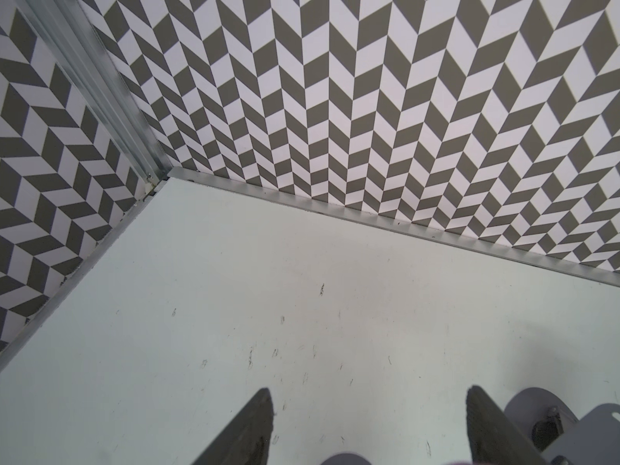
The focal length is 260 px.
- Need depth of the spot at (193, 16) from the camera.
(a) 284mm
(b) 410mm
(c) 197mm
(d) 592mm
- a
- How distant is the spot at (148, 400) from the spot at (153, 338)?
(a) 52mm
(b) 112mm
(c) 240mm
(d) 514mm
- a
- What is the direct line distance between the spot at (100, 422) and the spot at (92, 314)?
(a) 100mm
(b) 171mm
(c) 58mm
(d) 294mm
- a
